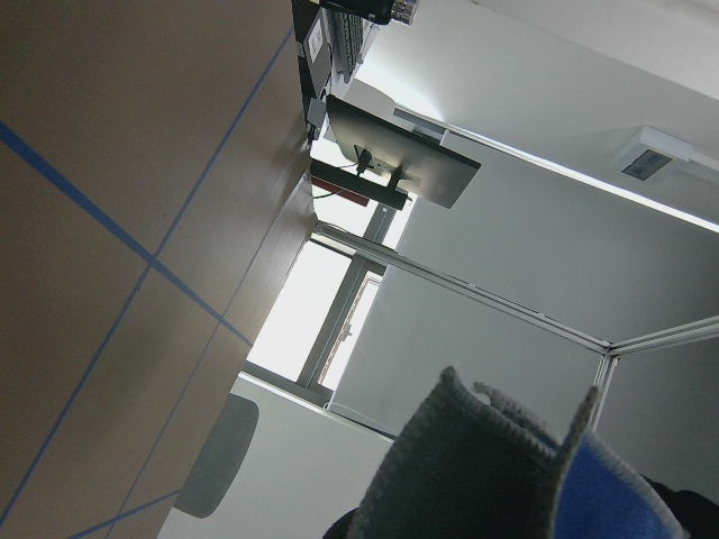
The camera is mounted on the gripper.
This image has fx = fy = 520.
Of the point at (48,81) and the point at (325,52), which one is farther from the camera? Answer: the point at (325,52)
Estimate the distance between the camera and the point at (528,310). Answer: 148.7 cm
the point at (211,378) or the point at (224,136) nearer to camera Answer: the point at (224,136)
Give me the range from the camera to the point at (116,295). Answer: 60.4 cm
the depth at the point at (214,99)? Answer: 63.2 cm
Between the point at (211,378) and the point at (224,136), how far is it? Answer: 64.2 cm
